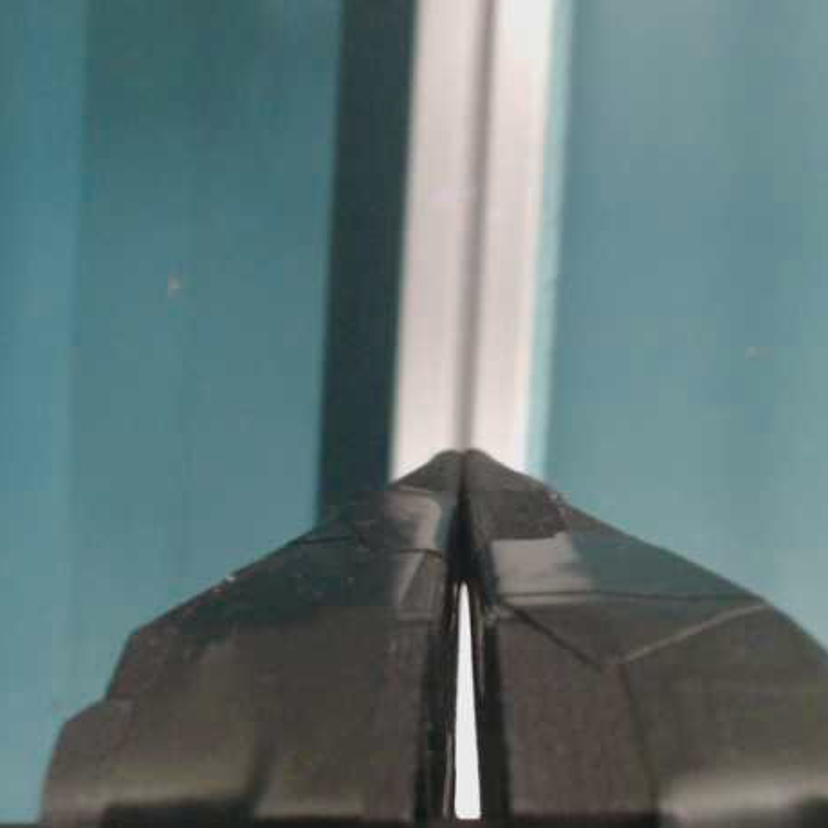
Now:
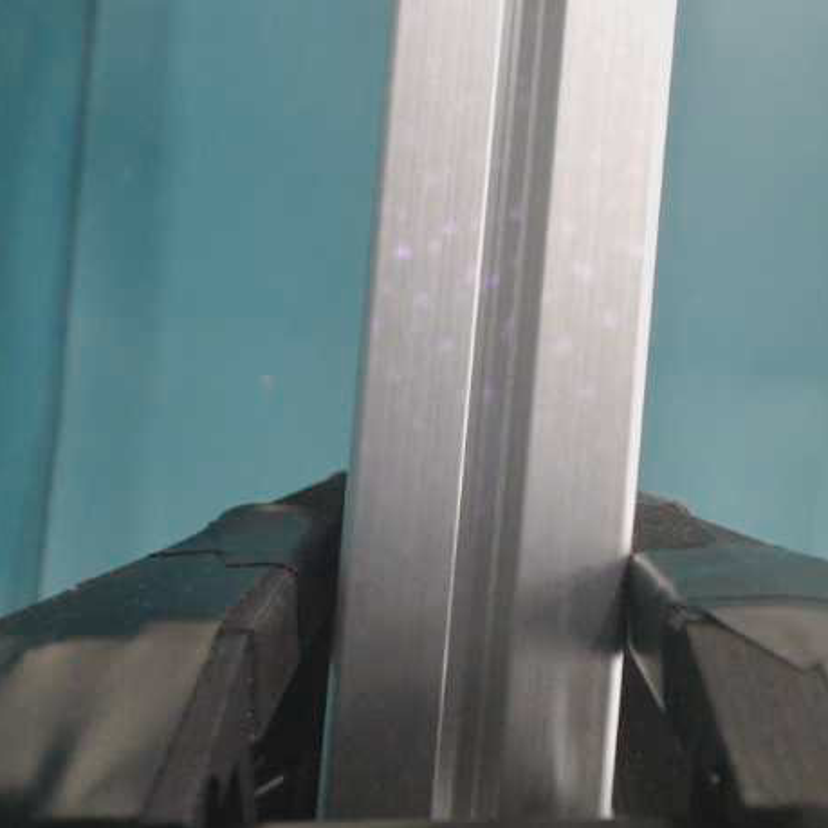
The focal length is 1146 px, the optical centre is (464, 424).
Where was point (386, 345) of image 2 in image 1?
moved
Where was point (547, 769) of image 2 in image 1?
out of view
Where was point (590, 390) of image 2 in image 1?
moved
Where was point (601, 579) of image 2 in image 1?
moved
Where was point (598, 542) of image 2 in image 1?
moved
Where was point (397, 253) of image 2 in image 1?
moved
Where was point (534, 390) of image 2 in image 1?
moved
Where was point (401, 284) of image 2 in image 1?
moved
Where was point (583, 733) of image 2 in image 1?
out of view
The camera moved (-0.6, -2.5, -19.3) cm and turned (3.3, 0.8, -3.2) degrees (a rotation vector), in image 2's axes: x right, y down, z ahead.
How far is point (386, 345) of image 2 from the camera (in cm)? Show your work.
Same point in image 1: it moved, so can't triangulate
Estimated depth ≈ 11.3 cm
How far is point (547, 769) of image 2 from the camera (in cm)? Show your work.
Same point in image 1: out of view, so can't triangulate
Estimated depth ≈ 11.4 cm
